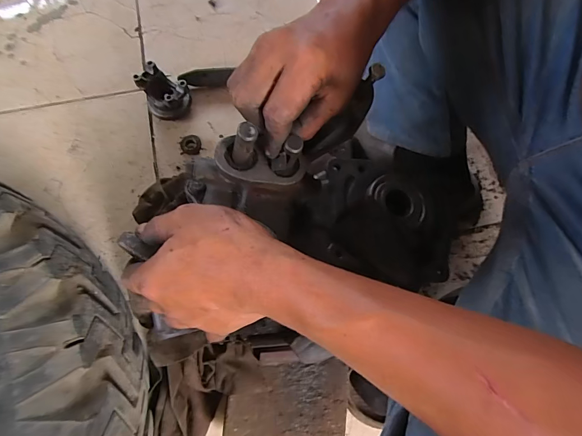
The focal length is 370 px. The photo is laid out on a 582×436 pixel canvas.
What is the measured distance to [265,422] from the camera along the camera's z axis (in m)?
0.474

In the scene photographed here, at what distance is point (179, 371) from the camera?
48.1 cm

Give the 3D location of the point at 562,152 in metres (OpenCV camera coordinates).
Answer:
(0.248, -0.060, 0.334)

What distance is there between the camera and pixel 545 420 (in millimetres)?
151

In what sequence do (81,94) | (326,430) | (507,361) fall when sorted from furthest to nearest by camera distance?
(81,94) → (326,430) → (507,361)

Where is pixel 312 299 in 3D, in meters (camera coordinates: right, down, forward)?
(0.012, 0.046, 0.205)

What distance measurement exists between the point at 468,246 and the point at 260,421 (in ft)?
1.425

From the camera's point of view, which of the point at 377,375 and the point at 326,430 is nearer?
the point at 377,375

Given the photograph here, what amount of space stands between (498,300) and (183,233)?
23.5cm

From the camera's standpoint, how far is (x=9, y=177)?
65.0 cm

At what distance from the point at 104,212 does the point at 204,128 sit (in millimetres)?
231

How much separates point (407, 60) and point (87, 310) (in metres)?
0.491

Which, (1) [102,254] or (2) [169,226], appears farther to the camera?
(1) [102,254]

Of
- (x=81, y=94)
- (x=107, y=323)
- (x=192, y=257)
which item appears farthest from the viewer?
(x=81, y=94)

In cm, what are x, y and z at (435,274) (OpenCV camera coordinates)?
(17.8, 6.9, 44.8)

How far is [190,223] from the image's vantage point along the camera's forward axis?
9.66 inches

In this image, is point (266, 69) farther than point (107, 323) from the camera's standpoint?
No

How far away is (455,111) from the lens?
469 millimetres

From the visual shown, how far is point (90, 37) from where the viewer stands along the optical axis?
0.740 m

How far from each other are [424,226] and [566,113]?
0.178m

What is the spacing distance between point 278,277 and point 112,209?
515mm

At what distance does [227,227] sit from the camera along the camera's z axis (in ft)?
0.782

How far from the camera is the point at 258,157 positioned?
0.321 meters
